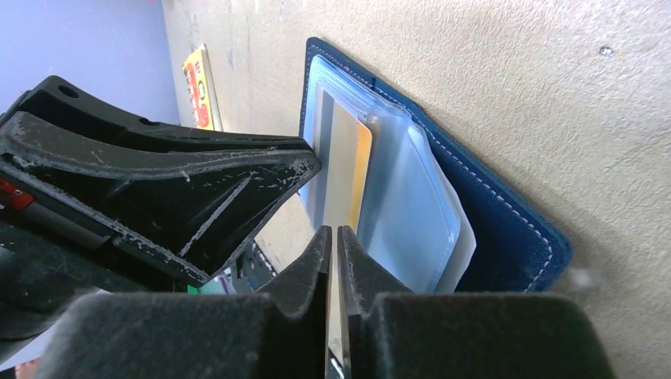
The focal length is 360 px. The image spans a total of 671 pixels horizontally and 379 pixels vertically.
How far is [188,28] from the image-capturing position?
1.436ft

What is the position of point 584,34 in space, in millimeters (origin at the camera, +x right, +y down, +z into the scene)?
(61, -38, 86)

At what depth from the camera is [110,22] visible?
56.3 centimetres

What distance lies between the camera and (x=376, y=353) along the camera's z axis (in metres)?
0.03

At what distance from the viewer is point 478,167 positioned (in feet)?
0.37

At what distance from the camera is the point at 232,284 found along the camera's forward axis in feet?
1.59

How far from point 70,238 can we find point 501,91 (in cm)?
16.2

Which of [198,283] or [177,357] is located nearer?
[177,357]

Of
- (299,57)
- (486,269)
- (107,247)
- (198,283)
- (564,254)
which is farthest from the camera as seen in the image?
(299,57)

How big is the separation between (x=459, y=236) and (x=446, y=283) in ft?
0.06

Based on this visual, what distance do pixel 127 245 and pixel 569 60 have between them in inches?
6.50

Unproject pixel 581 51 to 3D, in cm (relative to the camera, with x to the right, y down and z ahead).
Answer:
(6.1, -3.4, 8.7)

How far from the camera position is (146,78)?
0.62m

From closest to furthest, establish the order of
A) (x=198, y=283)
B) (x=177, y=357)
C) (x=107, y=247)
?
(x=177, y=357) < (x=107, y=247) < (x=198, y=283)

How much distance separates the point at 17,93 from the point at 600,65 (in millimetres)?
720

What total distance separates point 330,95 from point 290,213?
0.13 m

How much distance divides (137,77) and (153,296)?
695 mm

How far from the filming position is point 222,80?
0.36 m

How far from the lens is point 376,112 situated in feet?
0.47

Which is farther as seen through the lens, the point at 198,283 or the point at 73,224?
the point at 198,283

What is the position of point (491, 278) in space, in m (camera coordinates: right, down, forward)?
(0.052, 0.029, 0.116)

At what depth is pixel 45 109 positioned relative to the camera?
14.3cm

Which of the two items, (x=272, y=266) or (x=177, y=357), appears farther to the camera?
(x=272, y=266)
